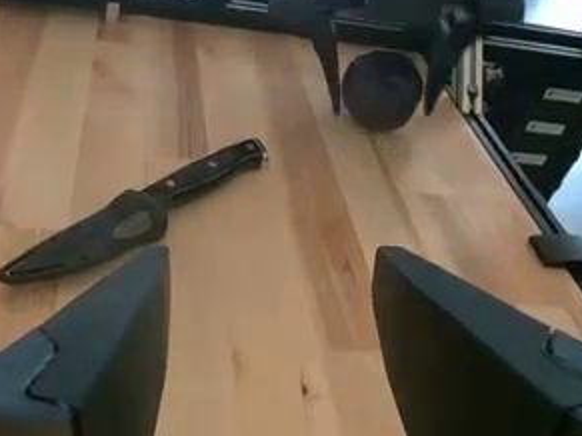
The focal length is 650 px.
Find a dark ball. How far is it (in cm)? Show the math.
Location: (383, 89)
Edges: (382, 51), (382, 131)
Apparent span = 131 − 51 = 80 px
Real span ≈ 6.3 cm
Distance = focal length × real span ÷ apparent span = 650 × 6.3 ÷ 80 = 51.2 cm
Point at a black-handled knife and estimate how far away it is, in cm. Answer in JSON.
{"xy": [125, 227], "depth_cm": 37.1}
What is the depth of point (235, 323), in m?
0.34
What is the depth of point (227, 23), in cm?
63.6
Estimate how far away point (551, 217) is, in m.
0.47
